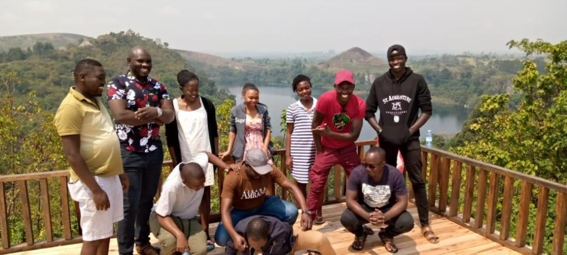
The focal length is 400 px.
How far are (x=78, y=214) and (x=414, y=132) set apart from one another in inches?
112

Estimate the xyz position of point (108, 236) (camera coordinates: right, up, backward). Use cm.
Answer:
(-102, -63, -236)

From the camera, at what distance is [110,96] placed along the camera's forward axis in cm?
250

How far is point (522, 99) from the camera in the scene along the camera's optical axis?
1366 cm

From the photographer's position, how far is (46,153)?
14.3 meters

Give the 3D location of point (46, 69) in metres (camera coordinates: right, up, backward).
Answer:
(-33.54, 8.18, -57.06)

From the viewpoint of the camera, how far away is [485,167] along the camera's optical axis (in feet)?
11.8

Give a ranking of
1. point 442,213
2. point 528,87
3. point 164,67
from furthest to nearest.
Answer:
point 164,67 → point 528,87 → point 442,213

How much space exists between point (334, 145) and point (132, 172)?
1591 millimetres

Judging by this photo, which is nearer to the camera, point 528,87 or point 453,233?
point 453,233

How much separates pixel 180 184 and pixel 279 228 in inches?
28.5

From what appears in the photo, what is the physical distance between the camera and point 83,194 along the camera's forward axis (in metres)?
2.22

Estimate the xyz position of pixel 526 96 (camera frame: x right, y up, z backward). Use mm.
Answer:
(7908, 999, -13117)

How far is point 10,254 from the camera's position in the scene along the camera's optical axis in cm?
317

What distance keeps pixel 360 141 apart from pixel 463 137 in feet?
82.2

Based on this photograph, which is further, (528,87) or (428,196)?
(528,87)

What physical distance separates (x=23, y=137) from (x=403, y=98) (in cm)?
1846

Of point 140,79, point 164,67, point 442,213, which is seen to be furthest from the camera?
point 164,67

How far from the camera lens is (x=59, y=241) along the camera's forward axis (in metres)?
3.32

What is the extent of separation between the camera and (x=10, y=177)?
3.05 metres

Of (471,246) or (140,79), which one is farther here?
(471,246)

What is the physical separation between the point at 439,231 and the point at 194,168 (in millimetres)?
2413

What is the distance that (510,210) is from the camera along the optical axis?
11.4ft
